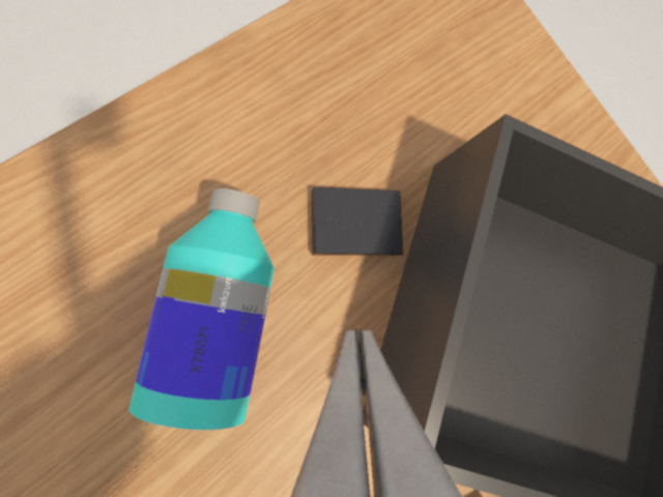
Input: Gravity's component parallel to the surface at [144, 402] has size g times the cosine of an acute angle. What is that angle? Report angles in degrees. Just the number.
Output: 47
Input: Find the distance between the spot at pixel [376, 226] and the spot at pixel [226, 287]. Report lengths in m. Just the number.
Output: 0.13
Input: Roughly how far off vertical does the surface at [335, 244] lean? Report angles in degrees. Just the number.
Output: 90
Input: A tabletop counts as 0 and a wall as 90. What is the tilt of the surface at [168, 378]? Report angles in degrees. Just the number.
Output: 22
